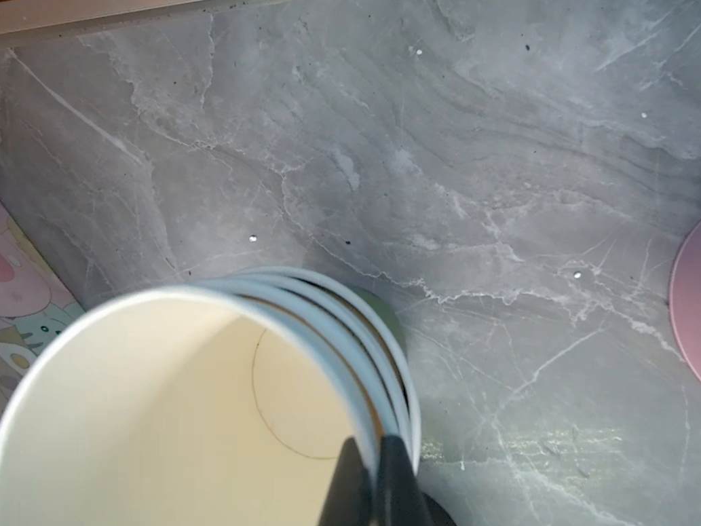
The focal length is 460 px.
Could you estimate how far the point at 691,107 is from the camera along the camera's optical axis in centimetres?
22.3

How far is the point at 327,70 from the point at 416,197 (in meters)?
0.086

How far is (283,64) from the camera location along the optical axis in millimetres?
259

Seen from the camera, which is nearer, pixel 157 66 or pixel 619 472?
pixel 619 472

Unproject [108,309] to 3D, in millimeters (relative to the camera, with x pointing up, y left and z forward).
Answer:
(-9, 52, 103)

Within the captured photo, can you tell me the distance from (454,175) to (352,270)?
0.074 m

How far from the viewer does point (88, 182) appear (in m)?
0.281

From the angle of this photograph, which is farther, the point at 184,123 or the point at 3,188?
the point at 3,188

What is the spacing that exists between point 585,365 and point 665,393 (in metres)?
0.039

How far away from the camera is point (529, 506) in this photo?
0.794 feet

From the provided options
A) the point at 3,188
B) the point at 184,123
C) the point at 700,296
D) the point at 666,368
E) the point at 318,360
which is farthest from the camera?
the point at 3,188

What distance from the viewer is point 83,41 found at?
28.0cm

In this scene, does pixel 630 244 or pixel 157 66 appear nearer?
pixel 630 244

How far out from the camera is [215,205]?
0.877 ft

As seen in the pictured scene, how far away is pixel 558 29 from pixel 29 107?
320 mm

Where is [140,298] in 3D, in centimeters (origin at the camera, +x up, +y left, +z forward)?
(-0.6, 4.4, 10.1)

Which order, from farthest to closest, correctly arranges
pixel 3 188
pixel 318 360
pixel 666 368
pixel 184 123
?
pixel 3 188
pixel 184 123
pixel 666 368
pixel 318 360

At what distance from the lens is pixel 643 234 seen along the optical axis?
22.9 cm

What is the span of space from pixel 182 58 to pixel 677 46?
0.280 meters

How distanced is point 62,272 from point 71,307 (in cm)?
2.3

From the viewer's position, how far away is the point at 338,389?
90 mm

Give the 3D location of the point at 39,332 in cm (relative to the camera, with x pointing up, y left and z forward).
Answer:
(-3.1, 15.7, 24.7)

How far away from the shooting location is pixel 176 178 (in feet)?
0.889
